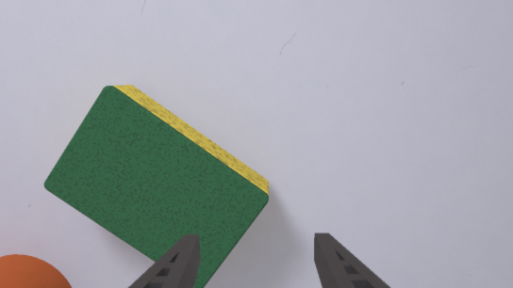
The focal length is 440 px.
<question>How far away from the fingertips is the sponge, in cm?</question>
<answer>10.1 cm</answer>
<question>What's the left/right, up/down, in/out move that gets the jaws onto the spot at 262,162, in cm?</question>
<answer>right 0.4 cm, then up 0.4 cm, then forward 12.4 cm</answer>
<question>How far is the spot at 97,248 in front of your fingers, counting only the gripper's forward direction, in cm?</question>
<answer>12.8 cm</answer>
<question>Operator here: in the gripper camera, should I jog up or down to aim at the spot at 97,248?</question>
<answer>down</answer>
